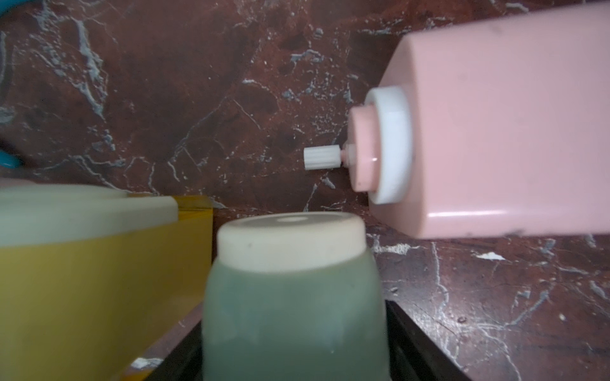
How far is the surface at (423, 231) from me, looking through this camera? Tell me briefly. I'd estimate 5.6 cm.
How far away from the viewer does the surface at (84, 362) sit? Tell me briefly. Somewhere near 6.7 cm.
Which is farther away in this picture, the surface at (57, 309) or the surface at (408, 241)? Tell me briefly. The surface at (408, 241) is further away.
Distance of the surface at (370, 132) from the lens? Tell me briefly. Depth: 6.0 cm.
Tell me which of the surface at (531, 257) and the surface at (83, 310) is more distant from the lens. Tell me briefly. the surface at (531, 257)
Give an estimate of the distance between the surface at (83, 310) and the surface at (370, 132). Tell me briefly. Close to 10.1 cm.
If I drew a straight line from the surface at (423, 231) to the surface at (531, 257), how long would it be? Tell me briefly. It comes to 11.9 cm.
